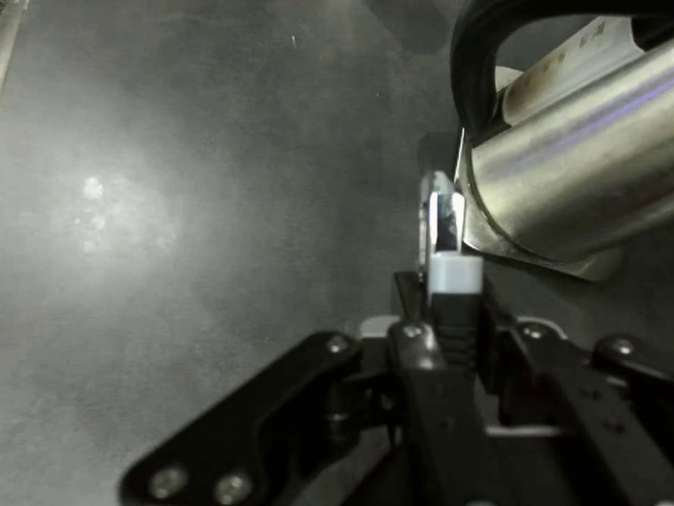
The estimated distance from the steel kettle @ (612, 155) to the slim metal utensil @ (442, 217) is 18.3 centimeters.
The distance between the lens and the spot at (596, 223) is 33.0 centimeters.
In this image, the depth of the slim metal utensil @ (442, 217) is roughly 15.9 centimeters.
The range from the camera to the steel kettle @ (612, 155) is 28.7 centimeters.
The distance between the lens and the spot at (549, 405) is 9.6 centimeters.
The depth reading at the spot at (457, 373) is 10.1 centimeters.
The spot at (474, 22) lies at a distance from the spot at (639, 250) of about 28.4 centimeters.
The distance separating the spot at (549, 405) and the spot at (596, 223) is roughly 27.1 centimeters.
